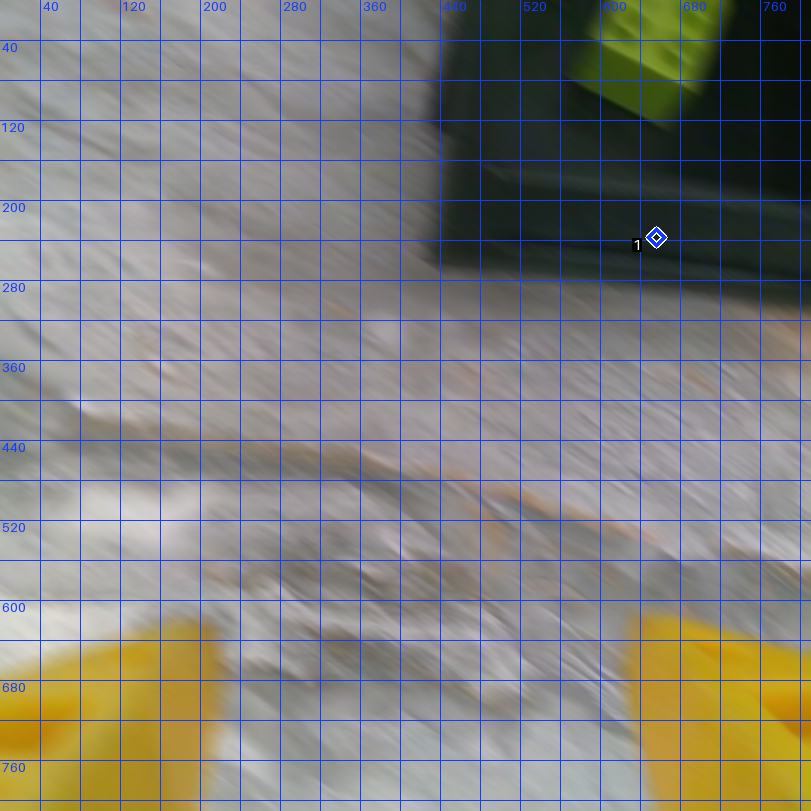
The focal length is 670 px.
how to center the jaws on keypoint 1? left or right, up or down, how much right by 5.9 cm; up by 3.9 cm
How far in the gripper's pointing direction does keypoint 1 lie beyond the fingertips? 9.8 cm
